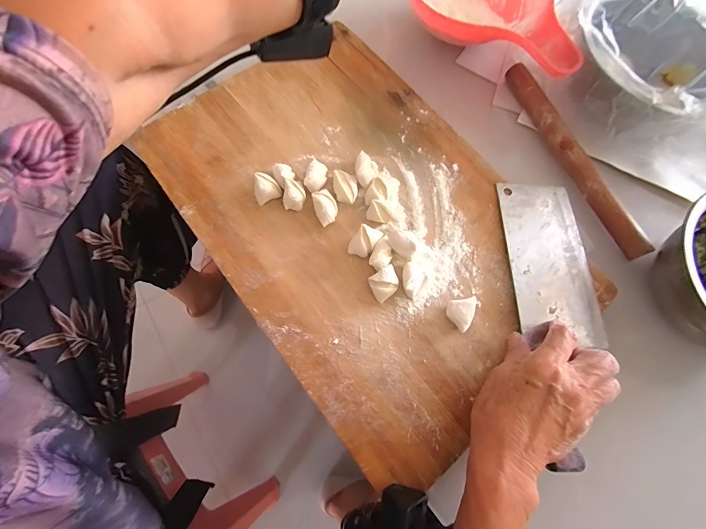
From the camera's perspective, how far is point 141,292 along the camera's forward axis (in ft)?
2.561

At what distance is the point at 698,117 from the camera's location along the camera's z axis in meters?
0.341

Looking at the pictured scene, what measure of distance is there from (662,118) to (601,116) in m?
0.057

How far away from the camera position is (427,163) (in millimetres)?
380

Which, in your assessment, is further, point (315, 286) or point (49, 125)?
point (315, 286)

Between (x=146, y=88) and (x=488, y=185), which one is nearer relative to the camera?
(x=146, y=88)

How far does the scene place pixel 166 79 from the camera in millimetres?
208

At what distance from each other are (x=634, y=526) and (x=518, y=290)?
286mm

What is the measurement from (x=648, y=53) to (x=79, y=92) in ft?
1.687

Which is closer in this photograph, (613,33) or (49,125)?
(49,125)

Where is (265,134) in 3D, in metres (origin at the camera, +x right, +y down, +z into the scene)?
(-0.101, -0.149, 0.384)

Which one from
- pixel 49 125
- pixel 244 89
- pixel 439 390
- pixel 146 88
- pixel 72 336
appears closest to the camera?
pixel 49 125

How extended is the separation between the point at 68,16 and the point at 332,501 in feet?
2.369

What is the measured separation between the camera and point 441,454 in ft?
0.963

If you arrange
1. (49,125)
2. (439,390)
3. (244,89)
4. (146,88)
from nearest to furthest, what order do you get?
(49,125) < (146,88) < (439,390) < (244,89)

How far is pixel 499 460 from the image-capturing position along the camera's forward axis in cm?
24.3

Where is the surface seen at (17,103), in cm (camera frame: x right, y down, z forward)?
(-12.9, -6.2, 12.8)

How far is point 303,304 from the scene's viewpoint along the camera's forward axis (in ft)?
1.069

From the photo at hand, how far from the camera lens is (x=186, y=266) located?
0.578 m

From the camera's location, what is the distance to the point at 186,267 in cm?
57.8

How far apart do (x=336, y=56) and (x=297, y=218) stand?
22.2 centimetres

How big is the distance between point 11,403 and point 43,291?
260 millimetres

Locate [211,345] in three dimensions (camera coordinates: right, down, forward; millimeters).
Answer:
(-321, 183, 756)
